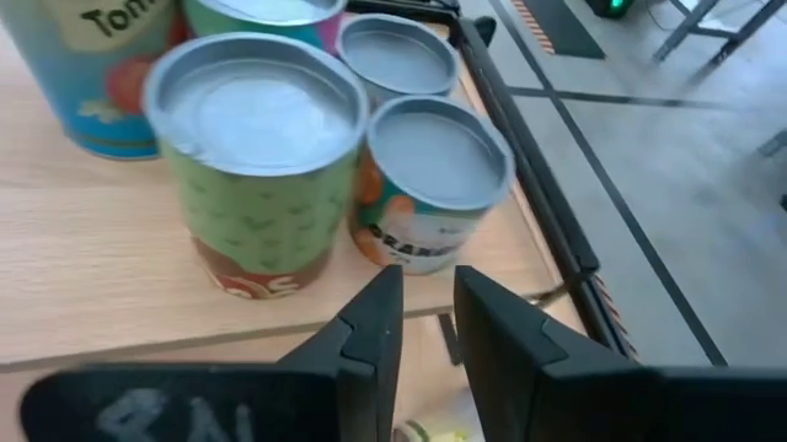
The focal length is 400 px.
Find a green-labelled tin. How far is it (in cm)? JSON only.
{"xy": [256, 184], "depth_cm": 10.8}
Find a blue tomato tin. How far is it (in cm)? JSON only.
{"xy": [91, 68], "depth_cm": 15.1}
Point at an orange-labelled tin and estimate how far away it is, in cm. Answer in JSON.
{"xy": [433, 184], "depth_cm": 15.6}
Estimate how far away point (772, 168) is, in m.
2.308
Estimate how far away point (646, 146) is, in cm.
212.8
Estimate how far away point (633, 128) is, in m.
2.198
